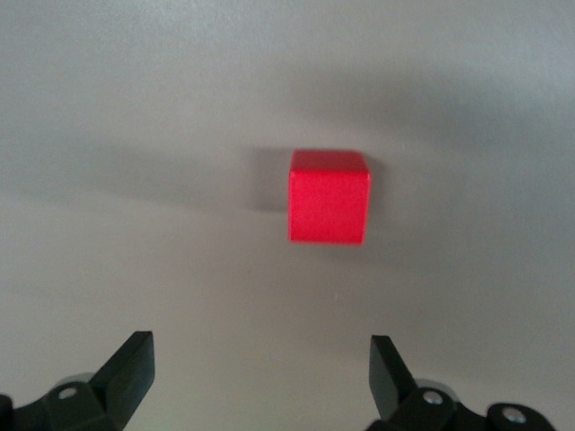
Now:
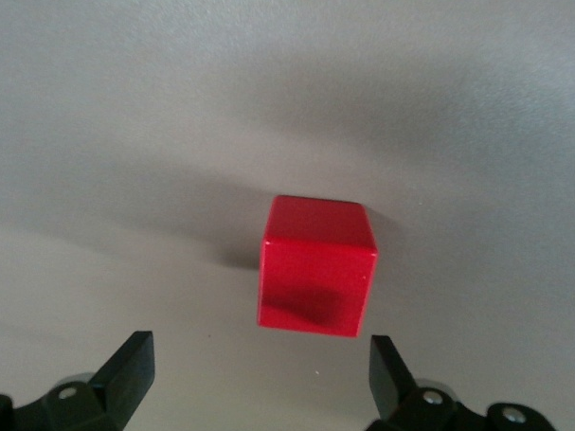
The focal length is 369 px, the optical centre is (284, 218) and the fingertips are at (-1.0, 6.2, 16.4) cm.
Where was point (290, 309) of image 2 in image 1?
[312, 223]
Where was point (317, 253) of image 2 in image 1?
[329, 179]
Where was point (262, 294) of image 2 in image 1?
[291, 213]
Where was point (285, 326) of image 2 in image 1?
[309, 238]
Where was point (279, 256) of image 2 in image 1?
[301, 183]
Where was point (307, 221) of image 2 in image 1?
[320, 160]
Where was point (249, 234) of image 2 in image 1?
[276, 183]
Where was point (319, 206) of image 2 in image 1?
[328, 153]
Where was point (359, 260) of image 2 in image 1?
[359, 182]
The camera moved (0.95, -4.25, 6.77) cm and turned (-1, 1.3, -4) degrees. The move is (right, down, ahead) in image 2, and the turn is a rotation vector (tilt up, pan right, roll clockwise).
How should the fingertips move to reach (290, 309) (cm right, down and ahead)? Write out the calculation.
Match in image 1: (312, 223)
Lens distortion: small
Corrected for the turn = (312, 223) rotated by (1, -1.3, 4) degrees = (303, 218)
Parallax in y = 218 - 309 = -91 px
Pixels from centre = 218 - 218 = 0 px
Depth = (focal length · move down - pixels from centre · move ahead) / parallax = (369 · (-4.25) - 0 · 6.77) / (-91) = (-1568.25 - 0) / (-91) = -1568.25 / (-91) = 17.2 cm
Right of the camera = (x - centre x) · depth / focal length = (290 - 284) · 17.2 / 369 = 0.3 cm
Down from the camera = (y - centre y) · depth / focal length = (309 - 218) · 17.2 / 369 = 4.2 cm
From the fingertips = (right, down, depth) - fingertips = (0.3, 4.2, 17.2) - (-1.0, 6.2, 16.4) = (1.3, -2.0, 0.8) cm
Is that point where the fingertips would close? no
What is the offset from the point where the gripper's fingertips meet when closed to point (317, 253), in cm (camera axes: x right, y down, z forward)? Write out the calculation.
Match in image 1: (329, 179)
Lens distortion: small
Corrected for the turn = (329, 179) rotated by (1, -1.3, 4) degrees = (323, 176)
Parallax in y = 176 - 253 = -77 px
Pixels from centre = 176 - 218 = -42 px
Depth = (focal length · move down - pixels from centre · move ahead) / parallax = (369 · (-4.25) - (-42) · 6.77) / (-77) = (-1568.25 - (-284.34)) / (-77) = -1283.91 / (-77) = 16.7 cm
Right of the camera = (x - centre x) · depth / focal length = (317 - 284) · 16.7 / 369 = 1.5 cm
Down from the camera = (y - centre y) · depth / focal length = (253 - 218) · 16.7 / 369 = 1.6 cm
From the fingertips = (right, down, depth) - fingertips = (1.5, 1.6, 16.7) - (-1.0, 6.2, 16.4) = (2.5, -4.6, 0.3) cm
Is that point where the fingertips would close? no
